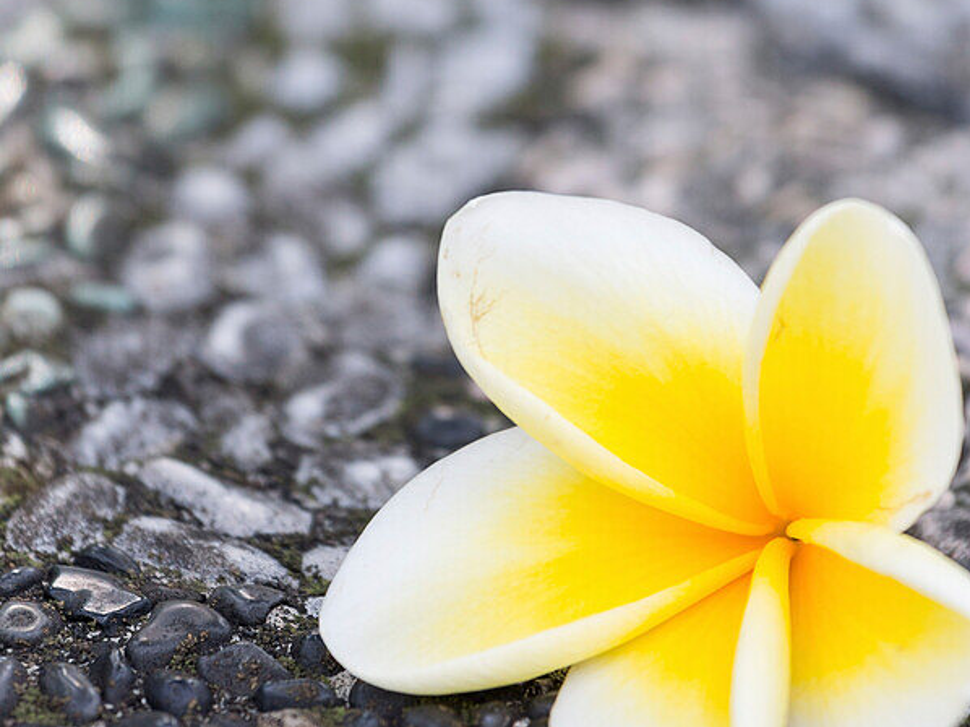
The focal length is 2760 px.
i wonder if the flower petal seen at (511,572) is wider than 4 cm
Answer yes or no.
No
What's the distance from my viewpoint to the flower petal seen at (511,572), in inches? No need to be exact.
9 in
